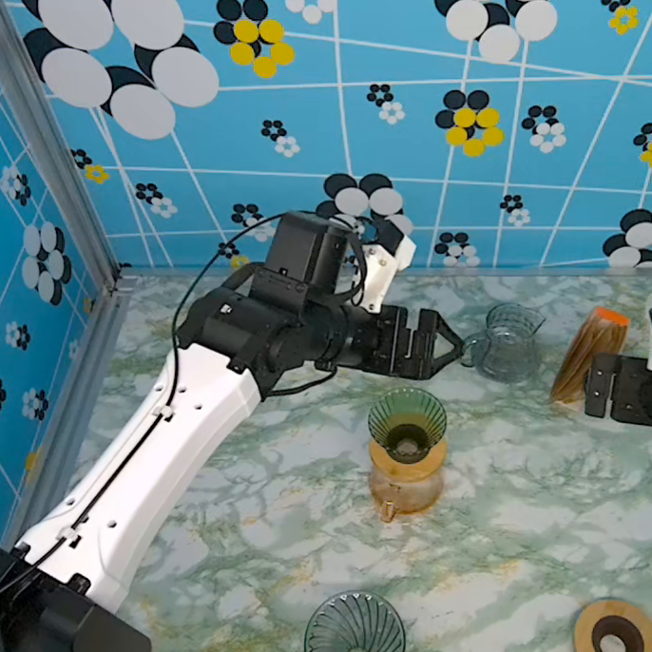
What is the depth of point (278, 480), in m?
0.984
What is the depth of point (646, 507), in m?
0.954
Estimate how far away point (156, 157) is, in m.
1.092
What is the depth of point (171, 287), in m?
1.210
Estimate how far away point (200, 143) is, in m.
1.073
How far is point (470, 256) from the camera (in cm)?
125.6
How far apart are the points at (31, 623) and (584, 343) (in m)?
0.784
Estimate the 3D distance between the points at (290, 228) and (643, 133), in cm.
71.1
